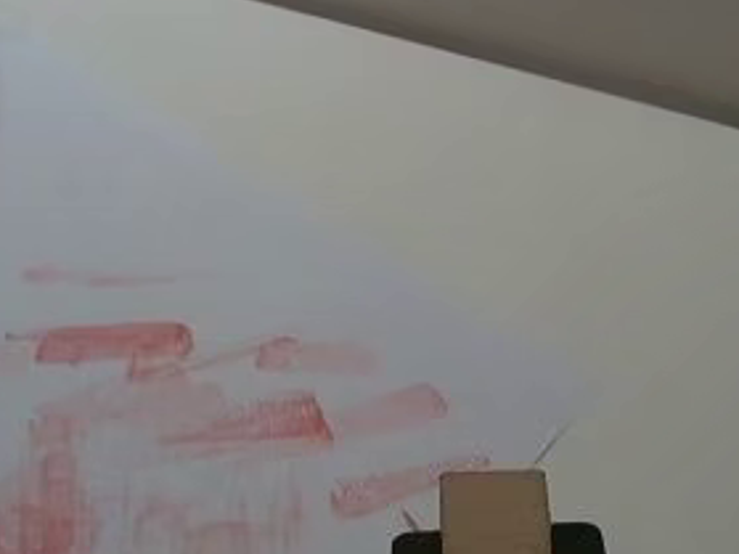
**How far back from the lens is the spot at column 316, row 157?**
The depth is 35.9 cm.

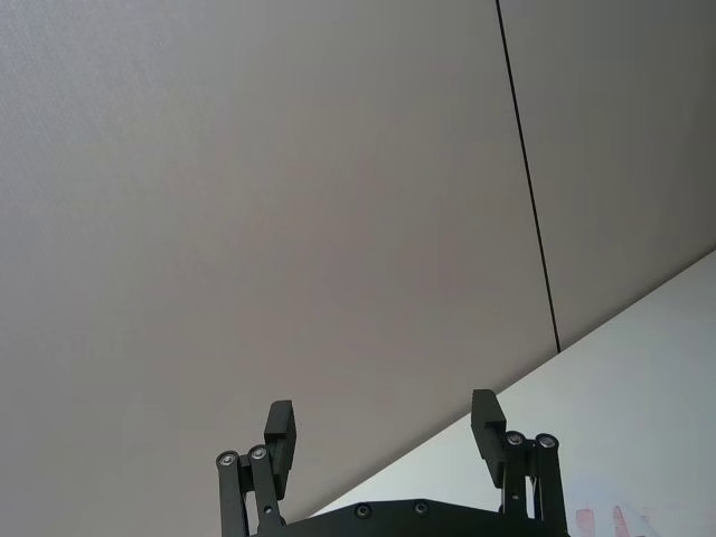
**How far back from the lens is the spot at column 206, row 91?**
The depth is 32.0 cm.

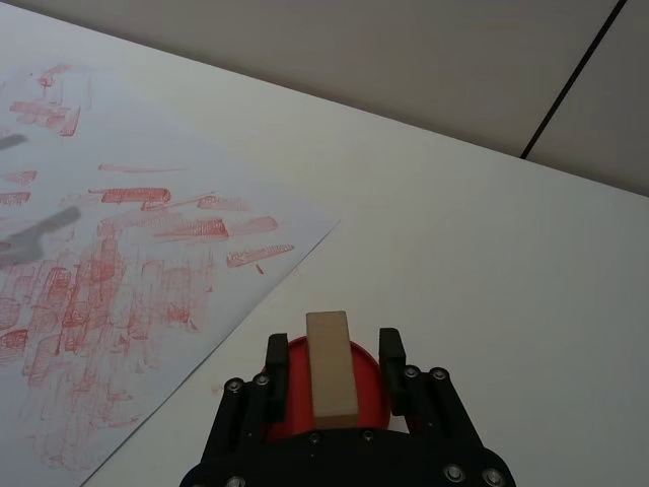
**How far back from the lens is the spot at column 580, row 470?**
The depth is 18.9 cm.

